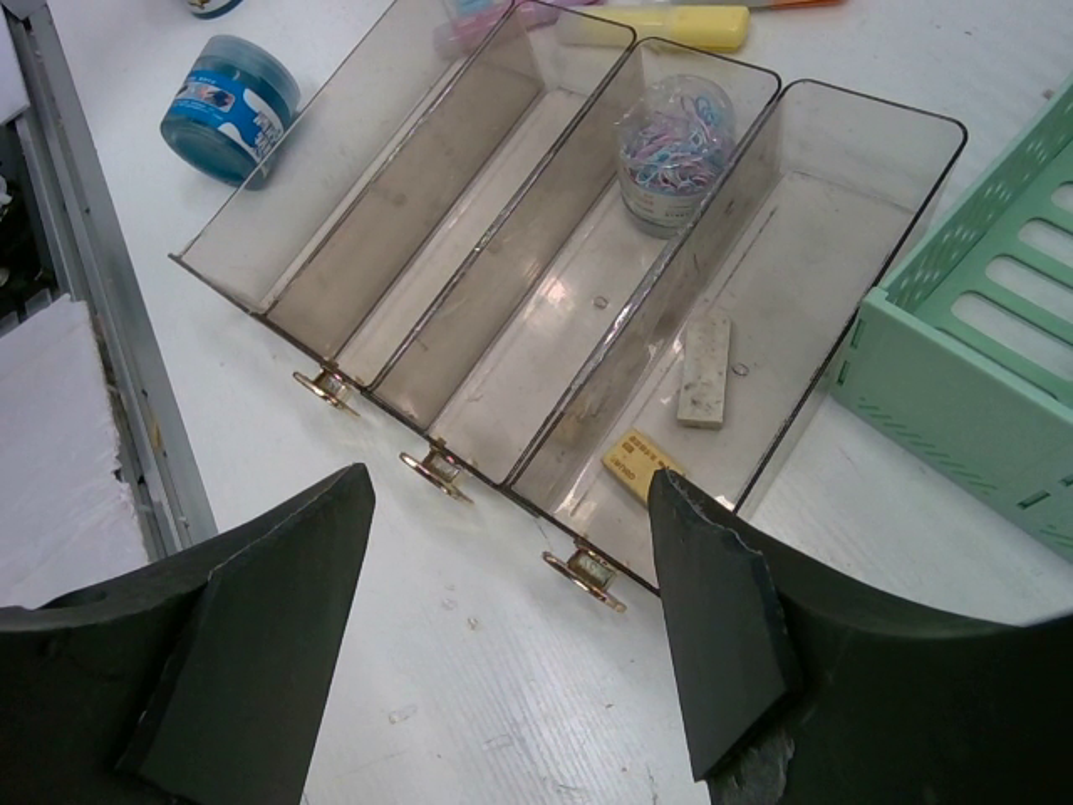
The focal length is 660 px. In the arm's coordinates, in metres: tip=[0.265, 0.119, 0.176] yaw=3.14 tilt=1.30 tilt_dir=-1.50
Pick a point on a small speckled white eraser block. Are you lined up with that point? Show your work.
Small speckled white eraser block: pixel (701, 394)
Where the gripper would land if it went straight down: (598, 574)
Offset right in the image ≈ 0.047 m
Offset up in the image ≈ 0.082 m
Image right, in the arm's axes = (cos(yaw), sin(yaw)) = (cos(3.14), sin(3.14)) = (-1.000, 0.002)
Image up, in the arm's axes = (-sin(yaw), cos(yaw)) = (-0.002, -1.000)
Move = offset right · image right + offset up · image up = 0.047 · (-1.000, 0.002) + 0.082 · (-0.002, -1.000) = (-0.047, -0.082) m
Target = tip + move = (0.265, 0.119) + (-0.047, -0.082) = (0.218, 0.037) m
Length of the move = √((-0.047)² + (-0.082)²) = 0.095 m
Lined up (within 0.02 m)? 0.095 ≥ 0.02, so no
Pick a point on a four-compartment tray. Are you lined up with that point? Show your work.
Four-compartment tray: pixel (441, 242)
Where the gripper would land if it went straight down: (598, 574)
Offset right in the image ≈ -0.092 m
Offset up in the image ≈ 0.201 m
Image right, in the arm's axes = (cos(yaw), sin(yaw)) = (cos(3.14), sin(3.14)) = (-1.000, 0.002)
Image up, in the arm's axes = (-sin(yaw), cos(yaw)) = (-0.002, -1.000)
Move = offset right · image right + offset up · image up = -0.092 · (-1.000, 0.002) + 0.201 · (-0.002, -1.000) = (0.092, -0.201) m
Target = tip + move = (0.265, 0.119) + (0.092, -0.201) = (0.357, -0.082) m
Length of the move = √(0.092² + (-0.201)²) = 0.221 m
Lined up (within 0.02 m)? 0.221 ≥ 0.02, so no
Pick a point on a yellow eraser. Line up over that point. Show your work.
Yellow eraser: pixel (634, 460)
Where the gripper would land if it went straight down: (598, 574)
Offset right in the image ≈ 0.014 m
Offset up in the image ≈ 0.054 m
Image right, in the arm's axes = (cos(yaw), sin(yaw)) = (cos(3.14), sin(3.14)) = (-1.000, 0.002)
Image up, in the arm's axes = (-sin(yaw), cos(yaw)) = (-0.002, -1.000)
Move = offset right · image right + offset up · image up = 0.014 · (-1.000, 0.002) + 0.054 · (-0.002, -1.000) = (-0.014, -0.054) m
Target = tip + move = (0.265, 0.119) + (-0.014, -0.054) = (0.251, 0.065) m
Length of the move = √((-0.014)² + (-0.054)²) = 0.056 m
Lined up before the move (within 0.02 m)? 0.056 ≥ 0.02, so no
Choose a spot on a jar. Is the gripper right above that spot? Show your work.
Jar: pixel (237, 101)
Where the gripper would land if it went straight down: (598, 574)
Offset right in the image ≈ -0.216 m
Offset up in the image ≈ 0.296 m
Image right, in the arm's axes = (cos(yaw), sin(yaw)) = (cos(3.14), sin(3.14)) = (-1.000, 0.002)
Image up, in the arm's axes = (-sin(yaw), cos(yaw)) = (-0.002, -1.000)
Move = offset right · image right + offset up · image up = -0.216 · (-1.000, 0.002) + 0.296 · (-0.002, -1.000) = (0.215, -0.296) m
Target = tip + move = (0.265, 0.119) + (0.215, -0.296) = (0.480, -0.177) m
Length of the move = √(0.215² + (-0.296)²) = 0.366 m
Lined up (within 0.02 m)? 0.366 ≥ 0.02, so no
